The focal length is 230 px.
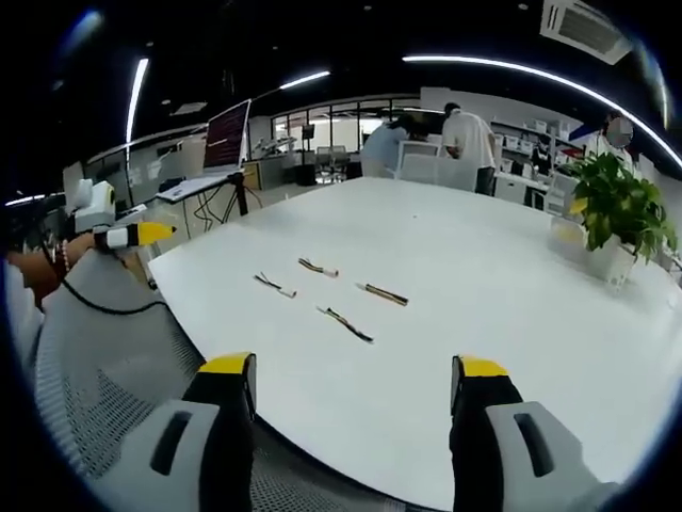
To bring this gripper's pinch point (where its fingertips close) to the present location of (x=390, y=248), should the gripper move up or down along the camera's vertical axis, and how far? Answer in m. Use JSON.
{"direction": "up", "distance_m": 0.079}

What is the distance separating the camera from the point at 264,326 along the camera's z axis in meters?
0.269

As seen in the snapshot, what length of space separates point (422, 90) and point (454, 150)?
3804 millimetres

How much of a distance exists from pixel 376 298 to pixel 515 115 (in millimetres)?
5722

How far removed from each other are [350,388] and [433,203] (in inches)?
28.97

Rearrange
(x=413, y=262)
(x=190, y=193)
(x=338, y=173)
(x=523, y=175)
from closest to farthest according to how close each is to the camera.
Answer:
(x=413, y=262) → (x=190, y=193) → (x=523, y=175) → (x=338, y=173)

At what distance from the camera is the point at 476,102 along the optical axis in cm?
366.9

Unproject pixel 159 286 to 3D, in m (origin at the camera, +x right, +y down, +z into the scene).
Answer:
(-0.389, 0.055, 0.339)

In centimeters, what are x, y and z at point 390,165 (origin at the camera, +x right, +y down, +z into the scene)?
(50.7, -114.2, 255.6)

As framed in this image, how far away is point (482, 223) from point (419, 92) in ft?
19.319

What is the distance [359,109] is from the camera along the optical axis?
514.7cm

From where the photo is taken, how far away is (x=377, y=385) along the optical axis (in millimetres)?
198

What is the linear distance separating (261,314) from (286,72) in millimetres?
5467

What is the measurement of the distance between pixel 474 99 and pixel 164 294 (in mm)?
6033

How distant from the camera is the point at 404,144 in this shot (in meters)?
1.977

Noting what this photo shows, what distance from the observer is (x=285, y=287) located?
1.137 feet

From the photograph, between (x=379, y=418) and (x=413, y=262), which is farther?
(x=413, y=262)

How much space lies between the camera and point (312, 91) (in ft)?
16.207

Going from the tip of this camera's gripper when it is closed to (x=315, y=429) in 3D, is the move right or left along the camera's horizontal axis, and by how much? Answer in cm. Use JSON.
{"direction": "left", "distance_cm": 4.0}

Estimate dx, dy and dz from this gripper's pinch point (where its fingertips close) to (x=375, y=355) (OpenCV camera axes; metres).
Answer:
(0.018, 0.050, 0.104)

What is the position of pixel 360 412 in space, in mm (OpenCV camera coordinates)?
(11, 140, 173)

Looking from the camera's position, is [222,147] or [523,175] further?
[523,175]

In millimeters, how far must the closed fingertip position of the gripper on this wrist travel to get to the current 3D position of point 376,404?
97

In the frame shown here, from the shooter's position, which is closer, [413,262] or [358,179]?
[413,262]

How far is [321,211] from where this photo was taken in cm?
68.0

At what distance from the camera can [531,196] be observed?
211.6 cm

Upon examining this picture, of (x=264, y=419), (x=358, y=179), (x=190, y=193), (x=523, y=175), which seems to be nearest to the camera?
(x=264, y=419)
